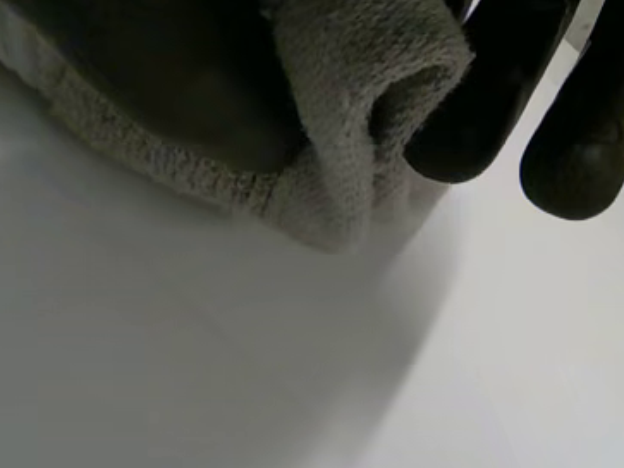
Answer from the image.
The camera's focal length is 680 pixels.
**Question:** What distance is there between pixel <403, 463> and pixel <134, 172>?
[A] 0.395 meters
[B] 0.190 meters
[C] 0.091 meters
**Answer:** C

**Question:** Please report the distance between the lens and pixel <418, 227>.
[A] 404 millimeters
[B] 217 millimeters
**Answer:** B

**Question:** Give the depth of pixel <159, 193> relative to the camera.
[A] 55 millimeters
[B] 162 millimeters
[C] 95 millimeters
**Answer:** B

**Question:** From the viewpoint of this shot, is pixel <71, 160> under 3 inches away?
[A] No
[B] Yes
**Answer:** A

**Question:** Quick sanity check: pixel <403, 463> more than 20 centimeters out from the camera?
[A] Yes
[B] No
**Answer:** B

